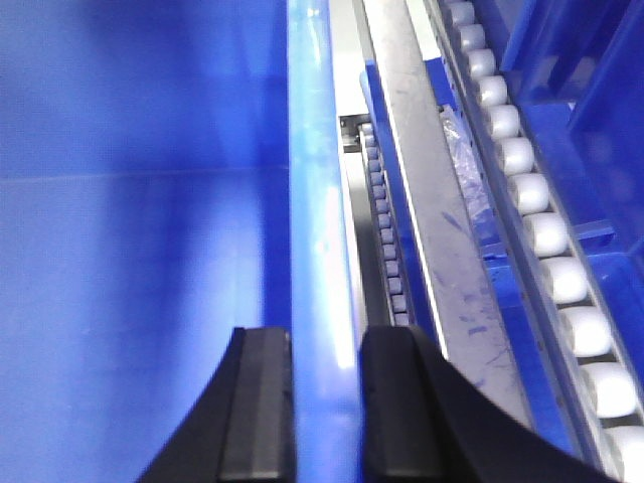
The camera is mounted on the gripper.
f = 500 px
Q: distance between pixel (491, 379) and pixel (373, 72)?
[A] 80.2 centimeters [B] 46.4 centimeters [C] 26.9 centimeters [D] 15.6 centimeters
[C]
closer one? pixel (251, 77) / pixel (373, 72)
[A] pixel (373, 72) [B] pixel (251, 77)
[B]
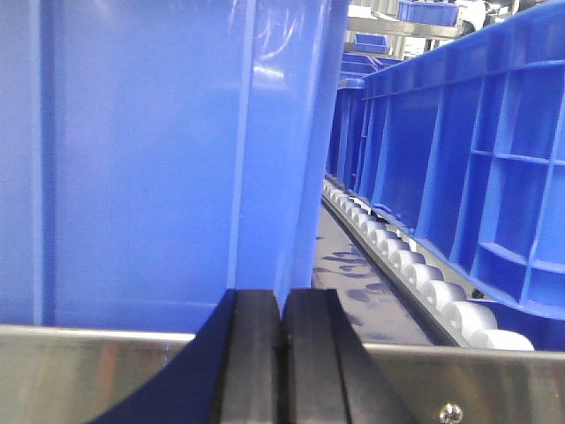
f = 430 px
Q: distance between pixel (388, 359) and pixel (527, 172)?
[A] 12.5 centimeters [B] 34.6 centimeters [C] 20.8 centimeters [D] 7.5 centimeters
[A]
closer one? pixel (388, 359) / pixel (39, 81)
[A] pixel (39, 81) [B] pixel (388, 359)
[A]
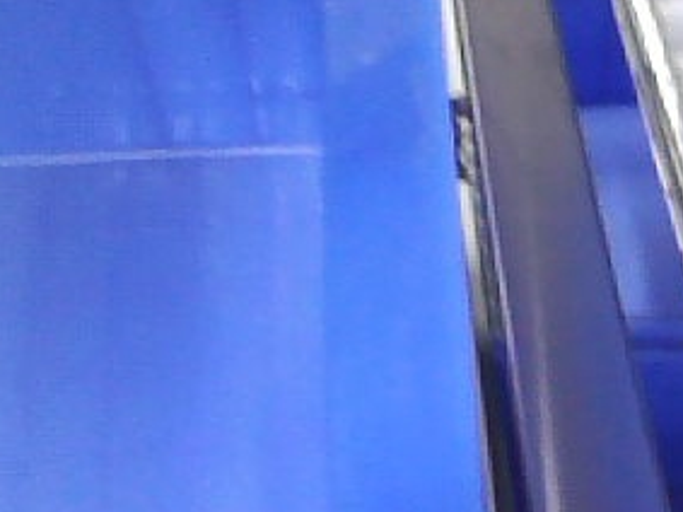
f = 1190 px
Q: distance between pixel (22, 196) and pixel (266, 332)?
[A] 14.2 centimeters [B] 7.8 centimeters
[B]
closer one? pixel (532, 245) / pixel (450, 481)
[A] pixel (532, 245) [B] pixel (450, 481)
[B]
